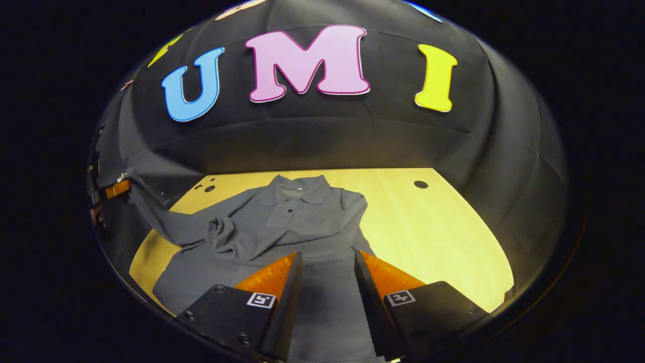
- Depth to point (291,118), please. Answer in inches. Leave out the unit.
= 18.1
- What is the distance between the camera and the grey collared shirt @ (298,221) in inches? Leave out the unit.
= 15.8
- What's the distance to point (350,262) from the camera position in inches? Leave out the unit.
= 10.7
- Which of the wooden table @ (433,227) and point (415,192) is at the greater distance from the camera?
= point (415,192)
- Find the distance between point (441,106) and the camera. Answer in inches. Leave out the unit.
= 15.1
